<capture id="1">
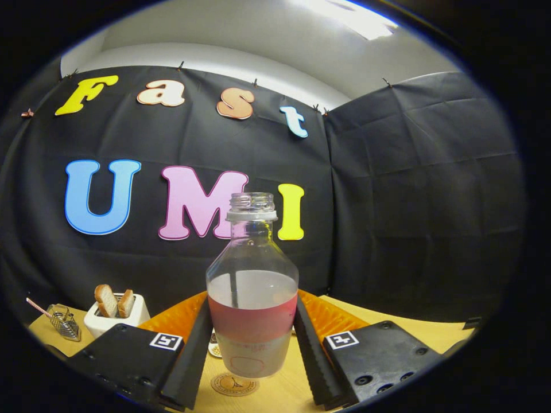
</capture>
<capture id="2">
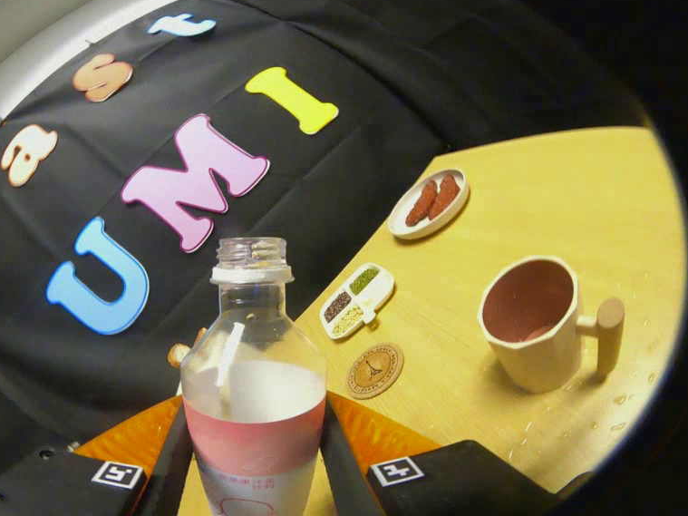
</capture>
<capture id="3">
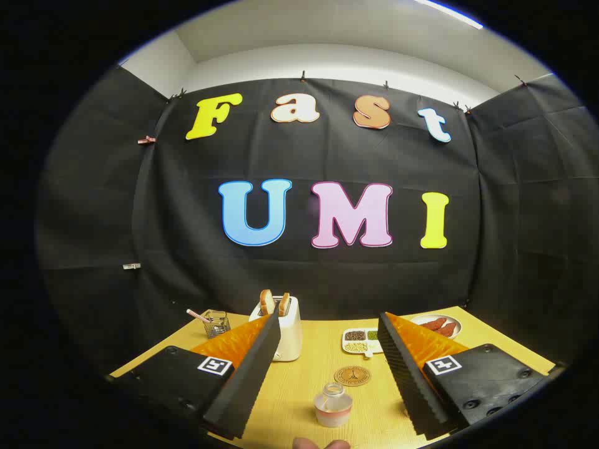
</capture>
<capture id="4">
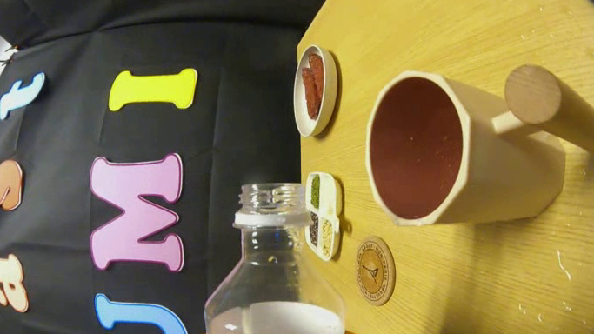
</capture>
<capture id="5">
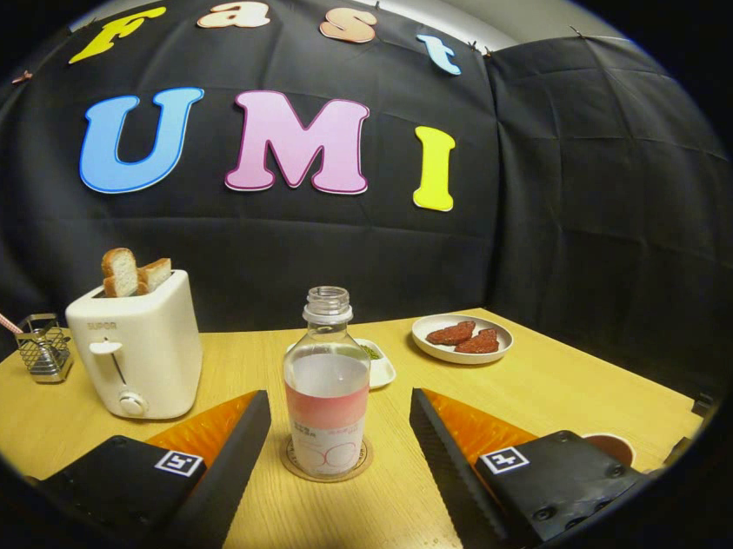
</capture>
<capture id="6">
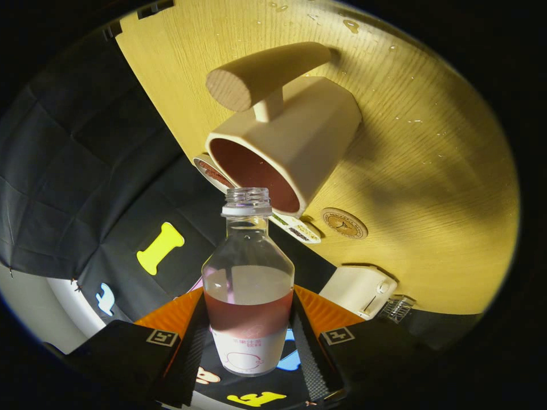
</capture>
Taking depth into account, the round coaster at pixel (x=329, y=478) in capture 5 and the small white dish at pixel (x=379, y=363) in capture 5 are 24.7 centimeters apart.
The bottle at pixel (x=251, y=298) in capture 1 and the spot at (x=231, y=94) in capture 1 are 101.8 centimeters apart.
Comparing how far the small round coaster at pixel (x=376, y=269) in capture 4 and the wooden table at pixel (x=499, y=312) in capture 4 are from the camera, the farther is the small round coaster.
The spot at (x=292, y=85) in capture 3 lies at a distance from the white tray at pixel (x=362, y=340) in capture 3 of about 127.6 centimeters.
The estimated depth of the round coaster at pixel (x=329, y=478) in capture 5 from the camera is 17.5 centimeters.
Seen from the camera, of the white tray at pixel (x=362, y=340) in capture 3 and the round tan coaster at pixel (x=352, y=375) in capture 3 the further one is the white tray.
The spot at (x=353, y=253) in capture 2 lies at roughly 81.8 centimeters from the camera.
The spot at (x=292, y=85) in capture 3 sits 82.2 centimeters from the camera.
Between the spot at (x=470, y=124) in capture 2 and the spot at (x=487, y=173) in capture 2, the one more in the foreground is the spot at (x=487, y=173) in capture 2.
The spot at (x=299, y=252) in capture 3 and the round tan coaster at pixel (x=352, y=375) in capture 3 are 53.1 centimeters apart.
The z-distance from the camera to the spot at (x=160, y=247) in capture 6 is 72.1 centimeters.
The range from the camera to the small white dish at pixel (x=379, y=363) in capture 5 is 41.5 centimeters.
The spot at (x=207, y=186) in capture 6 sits 82.4 centimeters from the camera.
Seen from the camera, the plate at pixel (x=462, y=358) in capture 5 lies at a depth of 42.2 centimeters.
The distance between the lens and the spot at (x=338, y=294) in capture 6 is 37.7 centimeters.
